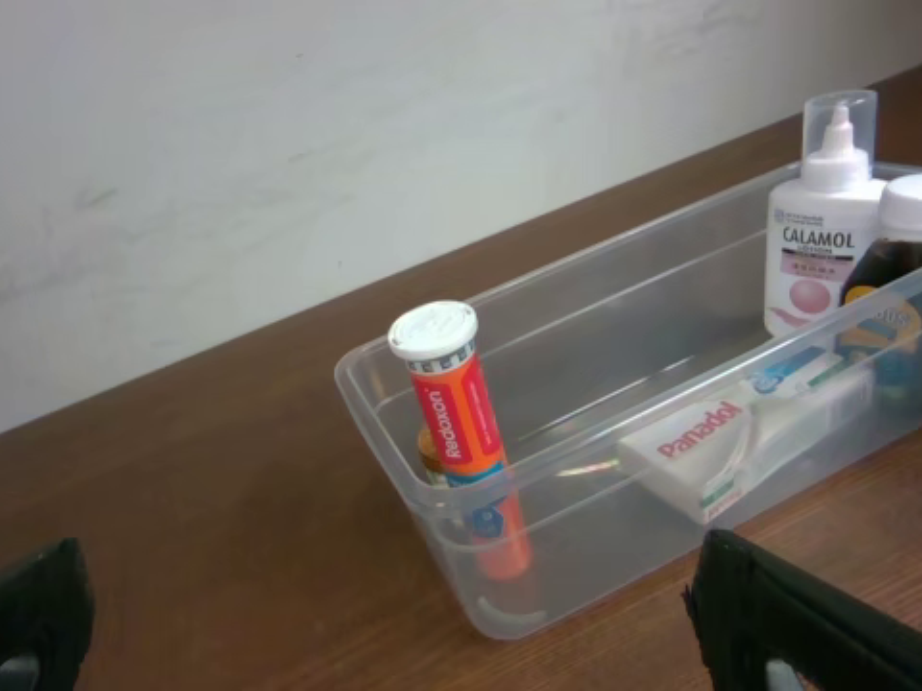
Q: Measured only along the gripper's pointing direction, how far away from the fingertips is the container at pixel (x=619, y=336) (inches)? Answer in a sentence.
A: For the fingertips to be even with the container at pixel (x=619, y=336), the arm must advance 10.2 inches.
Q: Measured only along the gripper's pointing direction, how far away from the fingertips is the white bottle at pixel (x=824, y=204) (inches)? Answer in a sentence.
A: For the fingertips to be even with the white bottle at pixel (x=824, y=204), the arm must advance 10.0 inches.
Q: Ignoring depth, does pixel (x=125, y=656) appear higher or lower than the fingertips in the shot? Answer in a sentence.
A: In the shot, pixel (x=125, y=656) appears lower than the fingertips.
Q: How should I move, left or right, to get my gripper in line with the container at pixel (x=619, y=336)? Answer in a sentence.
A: To bring the tool in line with the container at pixel (x=619, y=336), nudge it right.
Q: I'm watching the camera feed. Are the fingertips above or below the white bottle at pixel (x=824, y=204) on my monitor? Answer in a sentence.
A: The fingertips appear below the white bottle at pixel (x=824, y=204) in the image.
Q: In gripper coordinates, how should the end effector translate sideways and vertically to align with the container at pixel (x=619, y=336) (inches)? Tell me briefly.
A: Move 5.1 inches right and 3.3 inches down.
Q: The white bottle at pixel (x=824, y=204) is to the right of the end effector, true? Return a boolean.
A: true
